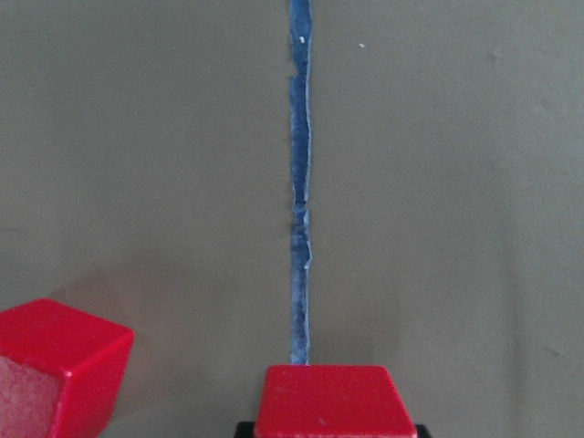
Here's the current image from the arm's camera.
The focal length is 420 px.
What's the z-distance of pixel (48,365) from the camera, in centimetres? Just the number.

14.8

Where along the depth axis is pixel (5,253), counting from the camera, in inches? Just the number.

7.9

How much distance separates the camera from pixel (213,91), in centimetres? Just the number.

18.7

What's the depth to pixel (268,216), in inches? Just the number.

7.4

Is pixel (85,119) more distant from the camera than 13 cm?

yes

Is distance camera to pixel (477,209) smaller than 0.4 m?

yes

